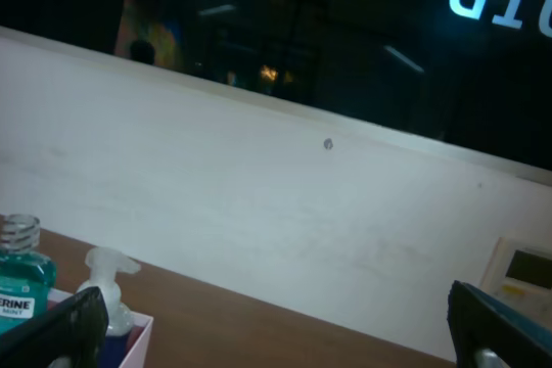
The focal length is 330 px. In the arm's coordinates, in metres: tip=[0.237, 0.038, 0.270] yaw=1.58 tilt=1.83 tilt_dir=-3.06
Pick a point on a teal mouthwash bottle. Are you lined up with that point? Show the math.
Teal mouthwash bottle: pixel (13, 270)
Going straight down, the gripper lands: below the picture
Offset right in the picture ≈ -0.227 m
Offset up in the picture ≈ 0.226 m
Picture right, in the arm's axes = (cos(yaw), sin(yaw)) = (cos(1.58), sin(1.58)) = (-0.009, 1.000)
Picture up, in the arm's axes = (-sin(yaw), cos(yaw)) = (-1.000, -0.009)
Move = offset right * picture right + offset up * picture up = -0.227 * (-0.009, 1.000) + 0.226 * (-1.000, -0.009) = (-0.224, -0.229) m
New position = tip + move = (0.237, 0.038) + (-0.224, -0.229) = (0.013, -0.191) m
Distance to move = sqrt((-0.224)^2 + (-0.229)^2) = 0.320 m
Lined up (within 0.02 m)? 0.320 >= 0.02, so no
